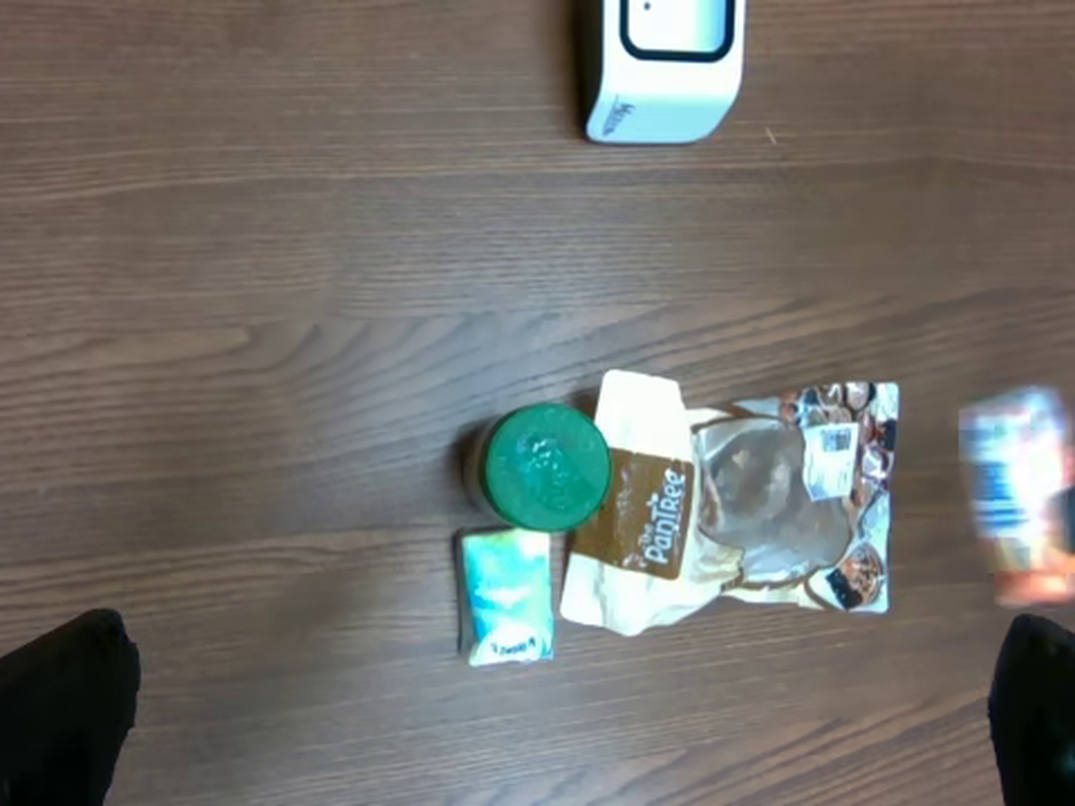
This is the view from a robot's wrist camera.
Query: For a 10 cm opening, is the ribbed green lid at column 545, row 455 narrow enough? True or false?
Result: true
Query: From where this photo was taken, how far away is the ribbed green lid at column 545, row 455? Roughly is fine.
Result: around 37 cm
